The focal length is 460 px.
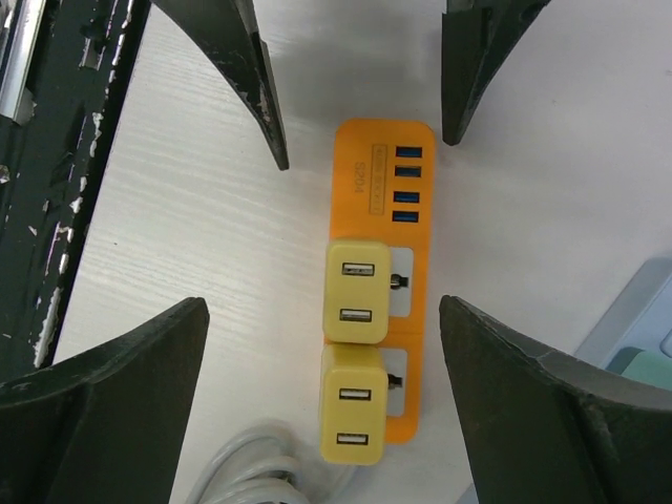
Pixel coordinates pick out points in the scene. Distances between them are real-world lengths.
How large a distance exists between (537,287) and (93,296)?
247 millimetres

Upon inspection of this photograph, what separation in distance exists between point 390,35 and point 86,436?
238 millimetres

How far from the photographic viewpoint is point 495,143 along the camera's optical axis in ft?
0.815

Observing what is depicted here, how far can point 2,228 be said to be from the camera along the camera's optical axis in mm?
250

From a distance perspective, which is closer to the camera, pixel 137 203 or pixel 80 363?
pixel 80 363

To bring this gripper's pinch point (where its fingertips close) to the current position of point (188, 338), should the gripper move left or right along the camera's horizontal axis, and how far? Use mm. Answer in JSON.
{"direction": "left", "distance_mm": 37}

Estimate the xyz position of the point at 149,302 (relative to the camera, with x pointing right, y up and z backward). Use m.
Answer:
(-0.105, -0.029, -0.252)

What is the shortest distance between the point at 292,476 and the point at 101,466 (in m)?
0.182

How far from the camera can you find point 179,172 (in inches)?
9.81

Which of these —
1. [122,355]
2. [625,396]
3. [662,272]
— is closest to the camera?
[625,396]

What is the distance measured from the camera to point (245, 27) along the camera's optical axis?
14.6 cm

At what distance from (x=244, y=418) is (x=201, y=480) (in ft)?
0.139

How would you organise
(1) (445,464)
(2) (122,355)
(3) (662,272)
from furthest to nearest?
(1) (445,464), (3) (662,272), (2) (122,355)

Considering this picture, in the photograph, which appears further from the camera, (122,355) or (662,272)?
(662,272)

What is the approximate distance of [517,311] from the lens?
25.1 centimetres

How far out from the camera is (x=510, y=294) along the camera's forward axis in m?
0.251

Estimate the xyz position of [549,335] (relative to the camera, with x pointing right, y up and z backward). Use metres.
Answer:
(0.118, -0.046, -0.252)

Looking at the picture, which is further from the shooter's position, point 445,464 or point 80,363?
point 445,464

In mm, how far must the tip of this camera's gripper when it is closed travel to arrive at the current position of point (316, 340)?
108

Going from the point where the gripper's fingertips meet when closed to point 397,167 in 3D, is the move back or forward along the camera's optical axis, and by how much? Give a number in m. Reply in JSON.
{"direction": "forward", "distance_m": 0.069}

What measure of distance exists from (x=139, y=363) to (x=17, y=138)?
22.3 cm

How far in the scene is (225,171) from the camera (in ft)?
0.818

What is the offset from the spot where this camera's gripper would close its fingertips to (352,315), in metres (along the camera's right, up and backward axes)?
(0.011, -0.008, -0.029)

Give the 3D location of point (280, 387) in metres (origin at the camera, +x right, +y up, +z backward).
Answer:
(-0.031, -0.076, -0.253)

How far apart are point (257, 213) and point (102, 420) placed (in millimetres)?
178

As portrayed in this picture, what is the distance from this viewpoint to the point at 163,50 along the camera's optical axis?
24.7 centimetres

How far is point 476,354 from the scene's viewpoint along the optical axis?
0.111 m
